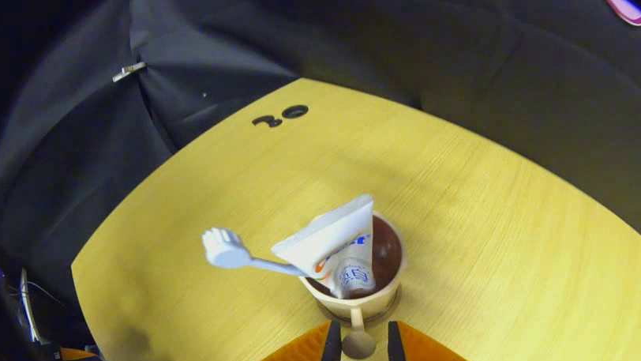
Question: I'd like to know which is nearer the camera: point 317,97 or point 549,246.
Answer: point 549,246

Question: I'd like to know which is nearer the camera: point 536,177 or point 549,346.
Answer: point 549,346

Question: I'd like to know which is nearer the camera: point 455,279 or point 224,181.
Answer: point 455,279

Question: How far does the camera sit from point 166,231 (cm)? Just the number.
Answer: 34.3

